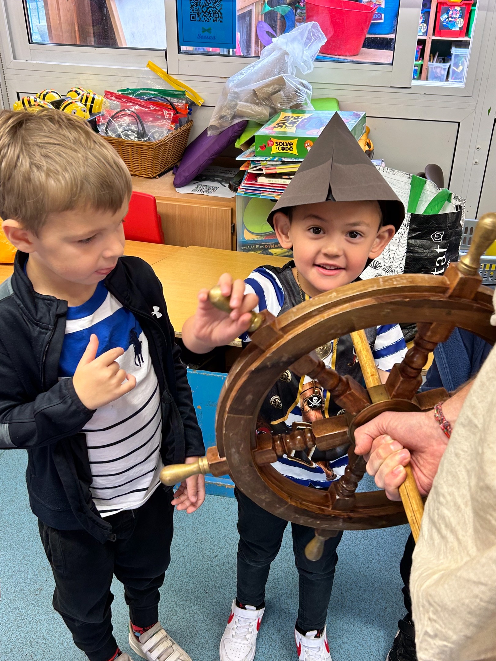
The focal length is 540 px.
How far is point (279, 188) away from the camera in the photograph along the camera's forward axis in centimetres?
188

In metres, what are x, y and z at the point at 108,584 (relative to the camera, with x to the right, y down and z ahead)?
(-0.30, 0.54, 1.15)

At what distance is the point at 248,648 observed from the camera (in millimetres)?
1411

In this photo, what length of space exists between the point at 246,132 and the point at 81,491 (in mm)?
1577

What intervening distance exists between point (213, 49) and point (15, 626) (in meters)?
2.32

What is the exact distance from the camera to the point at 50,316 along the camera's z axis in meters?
0.90

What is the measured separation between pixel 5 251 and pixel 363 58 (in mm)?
1665

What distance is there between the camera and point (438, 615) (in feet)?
1.46

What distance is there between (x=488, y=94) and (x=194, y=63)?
1.27 meters

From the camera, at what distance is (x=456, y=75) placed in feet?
10.5

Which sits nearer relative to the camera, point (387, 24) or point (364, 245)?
point (364, 245)

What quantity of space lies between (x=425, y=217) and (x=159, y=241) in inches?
45.0

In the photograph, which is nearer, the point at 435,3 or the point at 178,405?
the point at 178,405

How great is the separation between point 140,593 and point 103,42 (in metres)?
2.44

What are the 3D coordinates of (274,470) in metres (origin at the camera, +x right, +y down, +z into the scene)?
(0.04, 0.22, 0.86)

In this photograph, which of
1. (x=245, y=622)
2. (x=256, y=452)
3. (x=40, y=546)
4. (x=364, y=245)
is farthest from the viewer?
(x=40, y=546)

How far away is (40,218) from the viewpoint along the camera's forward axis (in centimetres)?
83

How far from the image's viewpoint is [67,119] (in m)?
0.91

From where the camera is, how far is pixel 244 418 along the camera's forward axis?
70cm

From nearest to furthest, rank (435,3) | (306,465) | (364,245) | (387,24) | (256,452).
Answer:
(256,452) → (364,245) → (306,465) → (387,24) → (435,3)

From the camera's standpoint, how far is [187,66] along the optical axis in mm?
2449

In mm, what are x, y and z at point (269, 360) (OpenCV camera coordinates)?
(26, 35, 637)

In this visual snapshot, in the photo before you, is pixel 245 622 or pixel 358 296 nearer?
pixel 358 296
